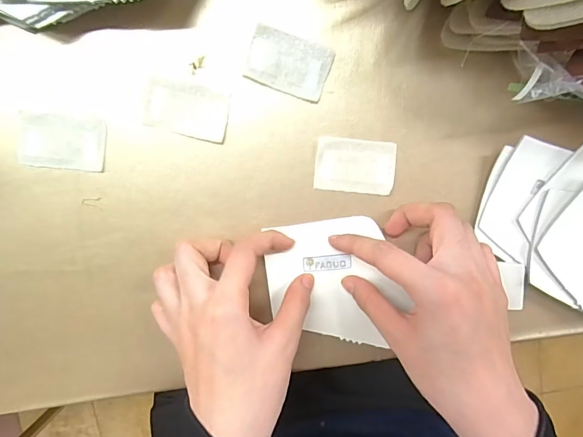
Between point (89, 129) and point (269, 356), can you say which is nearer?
point (269, 356)

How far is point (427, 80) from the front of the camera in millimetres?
275

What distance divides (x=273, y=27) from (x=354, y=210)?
0.436 feet

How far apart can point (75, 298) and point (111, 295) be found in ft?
0.08

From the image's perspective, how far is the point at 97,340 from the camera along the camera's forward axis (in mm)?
293

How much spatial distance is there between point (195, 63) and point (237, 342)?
0.18 m

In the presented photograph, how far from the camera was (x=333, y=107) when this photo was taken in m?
0.28

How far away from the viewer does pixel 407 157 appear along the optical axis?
281 mm

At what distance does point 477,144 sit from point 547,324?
0.475 feet

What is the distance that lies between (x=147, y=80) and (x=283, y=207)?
0.12 metres

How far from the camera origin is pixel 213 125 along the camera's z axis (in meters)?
0.27

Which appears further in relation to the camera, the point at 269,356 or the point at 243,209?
the point at 243,209

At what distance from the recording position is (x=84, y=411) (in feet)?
3.38

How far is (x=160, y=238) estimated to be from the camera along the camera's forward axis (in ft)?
0.93

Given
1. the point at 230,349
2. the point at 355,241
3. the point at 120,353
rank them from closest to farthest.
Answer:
the point at 230,349, the point at 355,241, the point at 120,353

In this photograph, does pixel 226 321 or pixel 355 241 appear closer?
pixel 226 321

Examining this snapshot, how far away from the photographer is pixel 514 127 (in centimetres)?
28.1

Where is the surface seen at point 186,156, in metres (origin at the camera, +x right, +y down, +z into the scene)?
(-0.071, -0.042, 0.274)

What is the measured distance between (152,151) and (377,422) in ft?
0.97

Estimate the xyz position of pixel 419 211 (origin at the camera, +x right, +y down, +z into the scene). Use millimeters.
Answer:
(83, -5, 264)

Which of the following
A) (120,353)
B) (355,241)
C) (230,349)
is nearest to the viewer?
(230,349)

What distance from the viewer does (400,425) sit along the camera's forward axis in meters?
0.36

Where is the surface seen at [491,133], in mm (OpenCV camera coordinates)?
(138, -59, 281)
